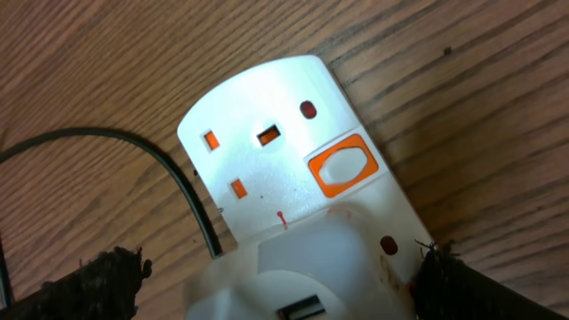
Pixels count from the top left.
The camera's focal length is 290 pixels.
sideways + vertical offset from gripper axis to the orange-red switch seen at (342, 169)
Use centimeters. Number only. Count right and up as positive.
2.2, 2.5

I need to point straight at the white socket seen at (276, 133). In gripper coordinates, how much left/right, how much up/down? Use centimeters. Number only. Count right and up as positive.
-0.2, 3.5

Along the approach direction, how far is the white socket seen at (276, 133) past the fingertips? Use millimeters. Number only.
30

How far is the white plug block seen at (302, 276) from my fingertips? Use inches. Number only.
0.9

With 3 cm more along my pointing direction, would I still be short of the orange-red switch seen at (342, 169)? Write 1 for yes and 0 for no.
0

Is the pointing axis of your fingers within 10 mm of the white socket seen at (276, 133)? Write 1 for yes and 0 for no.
0

